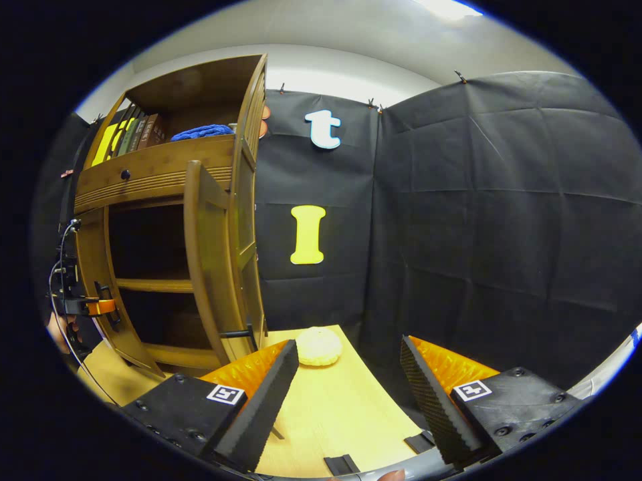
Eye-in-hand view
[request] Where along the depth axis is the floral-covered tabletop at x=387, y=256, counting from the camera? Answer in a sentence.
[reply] No floral-covered tabletop in view, so I can't say.
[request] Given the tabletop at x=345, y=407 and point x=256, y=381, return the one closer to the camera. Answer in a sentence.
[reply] Point x=256, y=381 sits closer.
